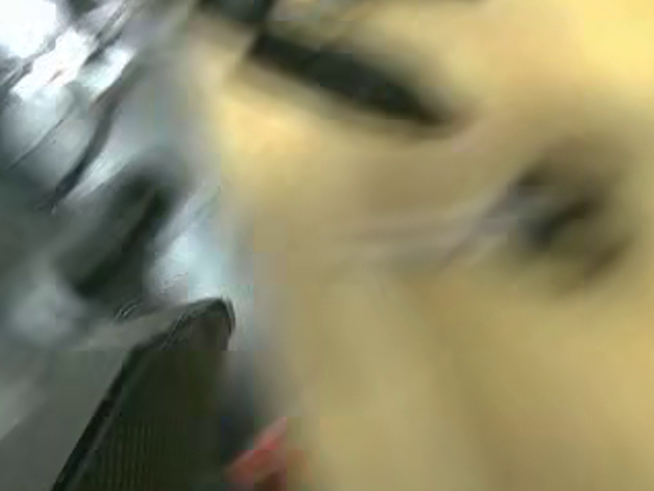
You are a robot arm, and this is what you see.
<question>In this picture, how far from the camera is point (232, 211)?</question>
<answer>approx. 40.6 centimetres</answer>
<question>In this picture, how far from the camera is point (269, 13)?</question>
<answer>approx. 25.1 centimetres</answer>
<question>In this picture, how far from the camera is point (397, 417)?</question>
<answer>approx. 31.8 centimetres</answer>
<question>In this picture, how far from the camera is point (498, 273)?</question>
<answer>approx. 33.8 centimetres</answer>
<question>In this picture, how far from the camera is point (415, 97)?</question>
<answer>approx. 26.1 centimetres</answer>
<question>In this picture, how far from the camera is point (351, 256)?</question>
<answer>approx. 36.6 centimetres</answer>
